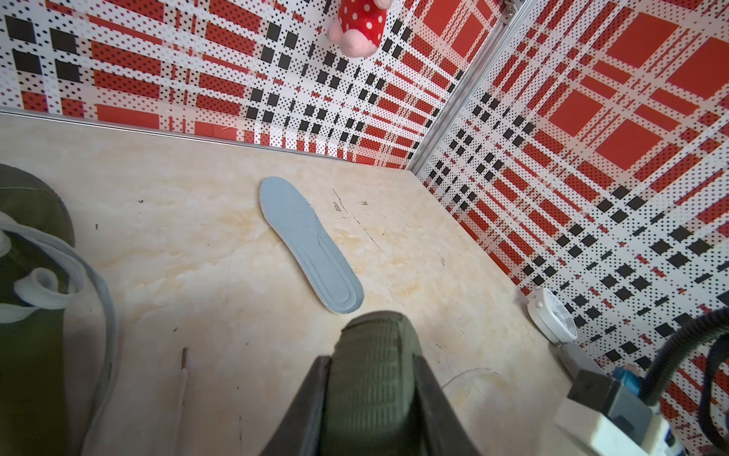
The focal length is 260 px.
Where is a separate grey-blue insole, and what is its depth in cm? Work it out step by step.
Location: (289, 214)
Edge pixels: (265, 179), (354, 310)
Span in pixels = sqrt((354 - 265)^2 + (310 - 179)^2) = 158 px
Actual span: about 23.1 cm
Distance from the camera = focal length * actual span / span in pixels = 260 * 23.1 / 158 = 38.0 cm
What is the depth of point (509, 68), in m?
0.64
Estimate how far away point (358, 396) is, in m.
0.07
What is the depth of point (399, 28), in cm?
50.5
